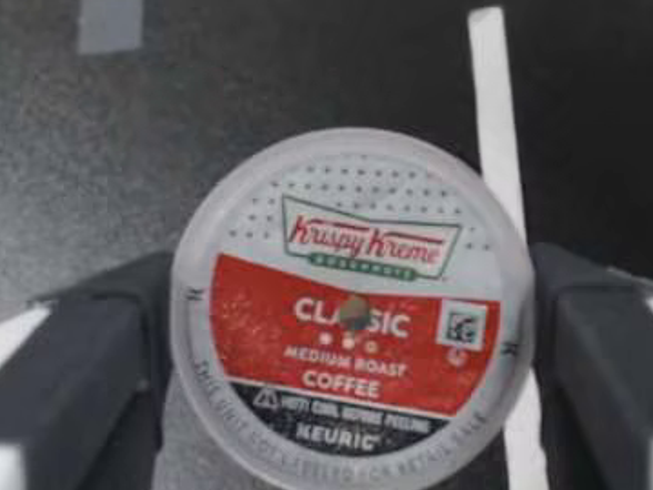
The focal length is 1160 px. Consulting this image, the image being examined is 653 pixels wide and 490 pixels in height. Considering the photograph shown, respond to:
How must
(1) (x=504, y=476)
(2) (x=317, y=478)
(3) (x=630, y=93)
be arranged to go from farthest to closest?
(3) (x=630, y=93)
(1) (x=504, y=476)
(2) (x=317, y=478)

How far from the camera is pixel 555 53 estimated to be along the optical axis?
0.311 meters

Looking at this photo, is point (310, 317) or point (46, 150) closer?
point (310, 317)

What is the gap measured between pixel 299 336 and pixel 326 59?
0.211m

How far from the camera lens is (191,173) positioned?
1.025ft

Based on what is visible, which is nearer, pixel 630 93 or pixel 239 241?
pixel 239 241

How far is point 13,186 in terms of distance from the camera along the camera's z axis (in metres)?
0.319

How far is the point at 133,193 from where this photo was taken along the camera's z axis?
31.2cm

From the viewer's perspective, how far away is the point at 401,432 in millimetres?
118

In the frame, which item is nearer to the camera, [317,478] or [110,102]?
[317,478]

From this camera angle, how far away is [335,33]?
0.325 metres

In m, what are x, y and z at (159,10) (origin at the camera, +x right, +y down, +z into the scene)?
(-0.048, -0.068, 0.338)

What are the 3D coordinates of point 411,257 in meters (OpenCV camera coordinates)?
(0.009, 0.001, 0.119)

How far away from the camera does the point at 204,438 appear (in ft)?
0.914

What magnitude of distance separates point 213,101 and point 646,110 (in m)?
0.116

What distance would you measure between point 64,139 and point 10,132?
0.055 feet

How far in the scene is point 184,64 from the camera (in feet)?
1.076

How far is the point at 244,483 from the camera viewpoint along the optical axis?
272 mm

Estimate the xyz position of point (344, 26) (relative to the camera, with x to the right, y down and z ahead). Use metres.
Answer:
(0.005, -0.061, 0.325)

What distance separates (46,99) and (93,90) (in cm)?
1.4

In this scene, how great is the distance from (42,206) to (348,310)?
0.696 ft

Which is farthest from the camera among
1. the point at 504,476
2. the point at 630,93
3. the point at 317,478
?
the point at 630,93
